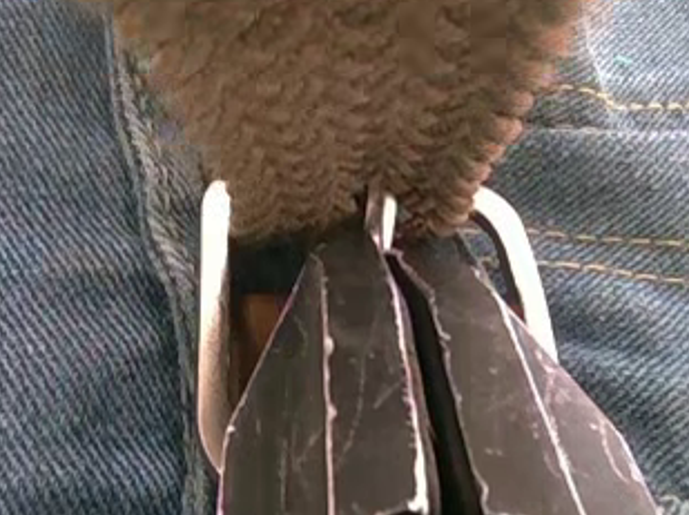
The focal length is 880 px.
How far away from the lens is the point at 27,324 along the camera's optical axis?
0.10 m

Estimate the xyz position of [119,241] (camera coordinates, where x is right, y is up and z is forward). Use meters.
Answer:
(-0.028, 0.002, 0.109)

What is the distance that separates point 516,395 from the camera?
0.07 meters

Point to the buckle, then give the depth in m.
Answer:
(212, 317), 0.102 m

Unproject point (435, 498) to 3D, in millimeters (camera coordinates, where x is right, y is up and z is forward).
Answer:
(6, -16, 60)

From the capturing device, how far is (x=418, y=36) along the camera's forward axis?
61 millimetres

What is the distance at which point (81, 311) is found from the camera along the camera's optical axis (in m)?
0.10

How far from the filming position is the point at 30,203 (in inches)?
4.28

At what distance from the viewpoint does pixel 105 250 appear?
0.11 meters

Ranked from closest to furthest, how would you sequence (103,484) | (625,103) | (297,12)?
(297,12) < (103,484) < (625,103)

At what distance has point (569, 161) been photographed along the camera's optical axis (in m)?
0.13

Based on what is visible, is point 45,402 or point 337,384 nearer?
point 337,384

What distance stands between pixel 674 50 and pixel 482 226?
0.230 feet

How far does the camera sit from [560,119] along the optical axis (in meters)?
0.13

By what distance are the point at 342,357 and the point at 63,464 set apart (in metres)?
0.04

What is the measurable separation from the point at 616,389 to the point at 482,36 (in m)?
0.07

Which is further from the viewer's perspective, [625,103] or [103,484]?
[625,103]

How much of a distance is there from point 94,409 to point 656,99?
0.341 ft
